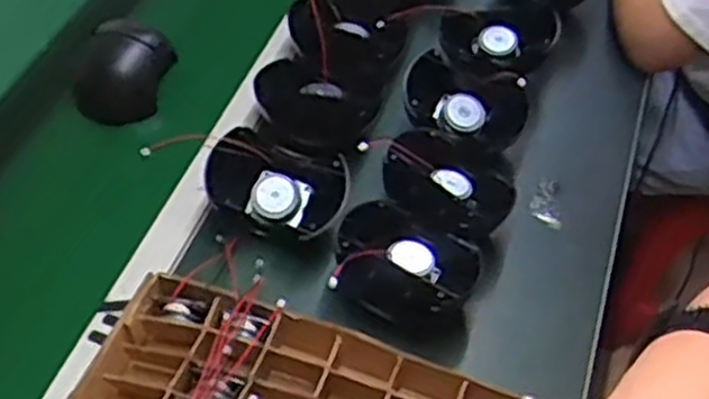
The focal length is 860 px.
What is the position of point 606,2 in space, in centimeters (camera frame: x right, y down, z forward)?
(29.2, -22.8, 99.0)

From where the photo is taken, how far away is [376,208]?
2.637 ft

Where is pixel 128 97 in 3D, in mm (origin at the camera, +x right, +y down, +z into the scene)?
(-250, -113, 968)

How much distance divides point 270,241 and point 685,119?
633 mm

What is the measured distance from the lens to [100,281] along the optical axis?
911 millimetres

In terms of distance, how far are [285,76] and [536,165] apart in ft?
0.92

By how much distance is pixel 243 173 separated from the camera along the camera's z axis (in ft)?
2.72

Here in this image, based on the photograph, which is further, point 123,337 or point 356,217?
point 356,217

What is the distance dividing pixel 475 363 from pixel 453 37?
0.37 meters

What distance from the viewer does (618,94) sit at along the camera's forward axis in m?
0.98

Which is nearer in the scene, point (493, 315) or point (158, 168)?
point (493, 315)

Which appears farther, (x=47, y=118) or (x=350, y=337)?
(x=47, y=118)

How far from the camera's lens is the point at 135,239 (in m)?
0.92

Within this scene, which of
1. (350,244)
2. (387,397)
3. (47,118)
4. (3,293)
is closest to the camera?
(387,397)

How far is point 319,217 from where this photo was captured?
31.62 inches

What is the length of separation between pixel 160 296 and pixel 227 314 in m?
0.07

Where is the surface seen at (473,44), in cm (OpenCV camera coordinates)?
(13.5, -17.6, 97.6)

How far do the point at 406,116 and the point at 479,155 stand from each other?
85mm

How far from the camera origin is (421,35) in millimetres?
944

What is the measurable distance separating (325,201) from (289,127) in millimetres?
103

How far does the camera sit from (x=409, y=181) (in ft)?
2.66

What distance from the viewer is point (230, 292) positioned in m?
0.75

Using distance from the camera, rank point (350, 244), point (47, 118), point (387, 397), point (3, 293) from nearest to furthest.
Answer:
1. point (387, 397)
2. point (350, 244)
3. point (3, 293)
4. point (47, 118)
